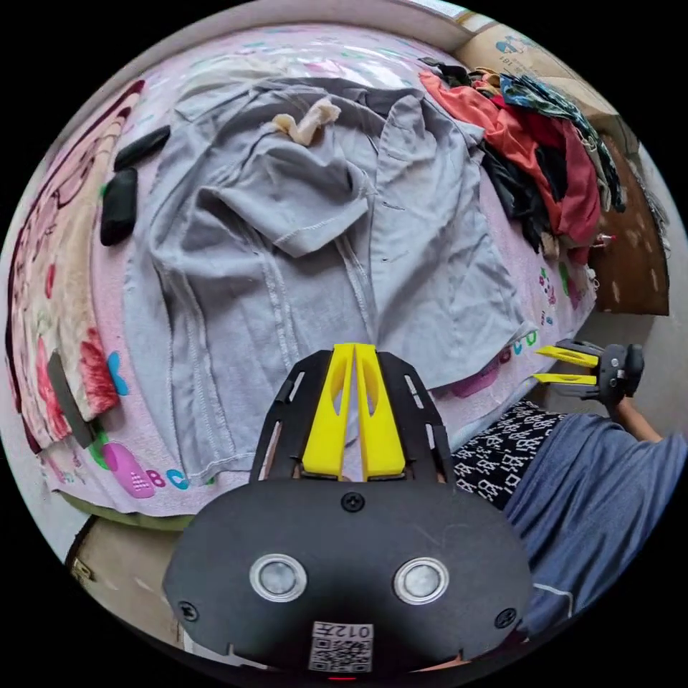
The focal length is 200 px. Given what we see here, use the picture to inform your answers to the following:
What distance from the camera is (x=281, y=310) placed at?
228 millimetres

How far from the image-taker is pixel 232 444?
0.23 meters

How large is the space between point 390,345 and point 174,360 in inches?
11.24

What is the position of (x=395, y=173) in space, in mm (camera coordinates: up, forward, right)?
(263, 227, 74)

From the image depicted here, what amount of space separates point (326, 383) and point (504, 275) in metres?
0.39

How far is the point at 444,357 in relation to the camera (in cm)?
26.8

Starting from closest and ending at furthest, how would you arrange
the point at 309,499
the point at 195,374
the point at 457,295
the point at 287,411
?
the point at 309,499 → the point at 287,411 → the point at 195,374 → the point at 457,295

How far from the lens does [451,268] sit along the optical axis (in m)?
0.26

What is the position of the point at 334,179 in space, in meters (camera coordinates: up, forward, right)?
(0.214, 0.200, -0.015)

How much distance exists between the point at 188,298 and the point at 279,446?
0.773 feet

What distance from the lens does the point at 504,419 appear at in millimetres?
321

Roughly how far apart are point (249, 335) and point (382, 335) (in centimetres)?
16.1

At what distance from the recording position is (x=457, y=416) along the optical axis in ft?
0.97

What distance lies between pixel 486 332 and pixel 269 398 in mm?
341

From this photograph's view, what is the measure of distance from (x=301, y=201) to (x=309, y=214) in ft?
0.08

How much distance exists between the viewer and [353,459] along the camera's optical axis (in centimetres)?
25.3

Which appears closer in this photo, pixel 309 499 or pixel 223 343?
pixel 309 499

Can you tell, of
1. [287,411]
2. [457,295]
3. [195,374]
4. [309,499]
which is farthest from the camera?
[457,295]

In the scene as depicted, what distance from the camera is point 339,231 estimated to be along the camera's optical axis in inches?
8.22

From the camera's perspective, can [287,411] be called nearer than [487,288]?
Yes

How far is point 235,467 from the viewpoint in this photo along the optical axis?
231mm

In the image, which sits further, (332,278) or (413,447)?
(332,278)

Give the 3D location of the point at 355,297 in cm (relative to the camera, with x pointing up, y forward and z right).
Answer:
(6.4, 24.0, 1.1)
